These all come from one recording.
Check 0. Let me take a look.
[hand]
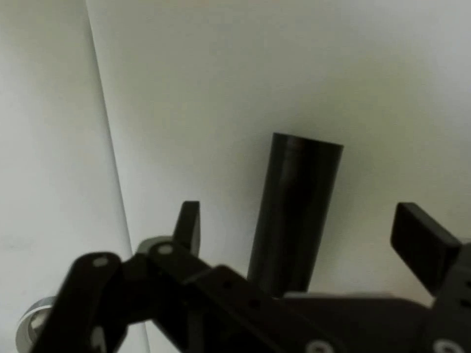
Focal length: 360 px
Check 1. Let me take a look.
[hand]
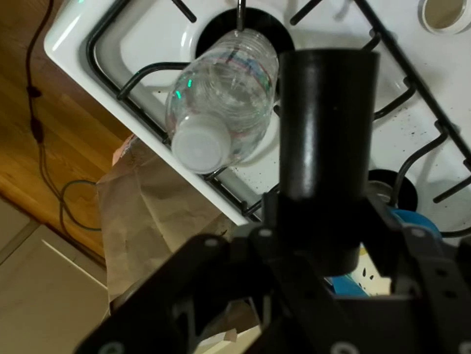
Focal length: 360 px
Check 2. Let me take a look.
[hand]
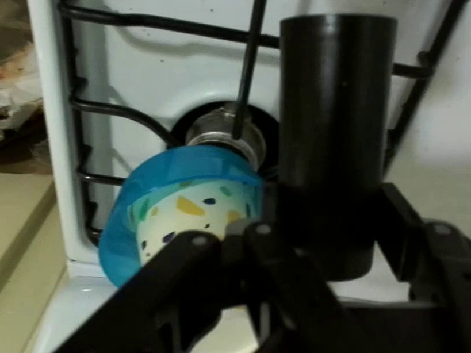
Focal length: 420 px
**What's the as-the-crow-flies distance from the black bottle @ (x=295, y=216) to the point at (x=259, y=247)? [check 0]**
1.3 inches.

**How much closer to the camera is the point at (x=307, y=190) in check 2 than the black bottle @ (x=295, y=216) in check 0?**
2.6 inches.

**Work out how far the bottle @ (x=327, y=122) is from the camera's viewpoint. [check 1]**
5.2 inches.

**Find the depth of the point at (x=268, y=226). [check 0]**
8.6 inches.

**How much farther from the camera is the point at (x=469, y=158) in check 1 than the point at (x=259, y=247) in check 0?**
5.3 inches.

